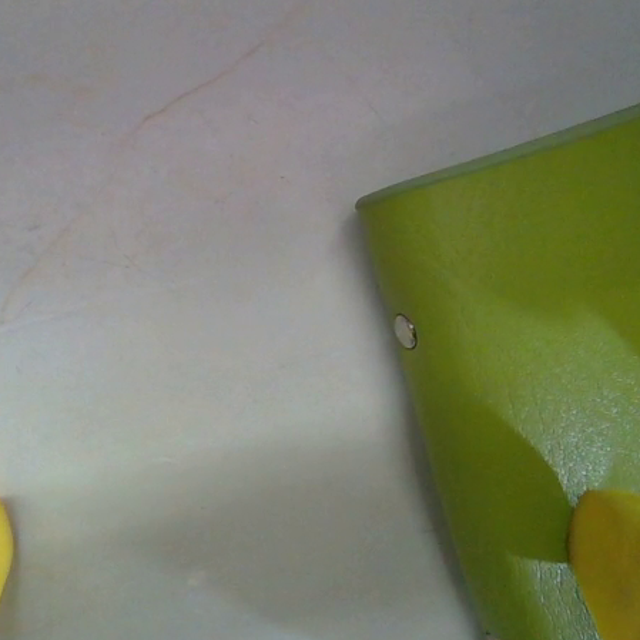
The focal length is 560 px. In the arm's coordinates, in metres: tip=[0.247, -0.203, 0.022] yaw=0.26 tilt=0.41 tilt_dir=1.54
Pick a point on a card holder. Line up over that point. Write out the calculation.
Card holder: at (562, 342)
Going straight down, the gripper lands at: (282, 502)
Error right in the image ~ 0.042 m
Error up in the image ~ 0.030 m
Image right, in the arm's axes = (cos(yaw), sin(yaw)) = (cos(0.26), sin(0.26)) = (0.966, 0.257)
Image up, in the arm's axes = (-sin(yaw), cos(yaw)) = (-0.257, 0.966)
Move = error right * image right + error up * image up = 0.042 * (0.966, 0.257) + 0.030 * (-0.257, 0.966) = (0.033, 0.040) m
New position = tip + move = (0.247, -0.203) + (0.033, 0.040) = (0.280, -0.163) m
Distance to move = sqrt(0.033**2 + 0.040**2) = 0.052 m
Already lined up (within 0.02 m)? 0.052 >= 0.02, so no
